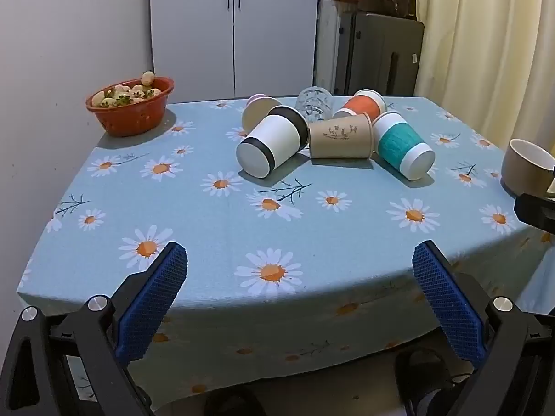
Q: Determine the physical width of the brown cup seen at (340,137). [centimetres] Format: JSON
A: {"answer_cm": 5.8}
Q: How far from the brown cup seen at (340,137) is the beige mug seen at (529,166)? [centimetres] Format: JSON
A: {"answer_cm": 29.3}
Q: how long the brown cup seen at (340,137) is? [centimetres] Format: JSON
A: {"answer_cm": 8.8}
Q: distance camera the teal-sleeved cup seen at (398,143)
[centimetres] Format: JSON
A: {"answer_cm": 37.8}
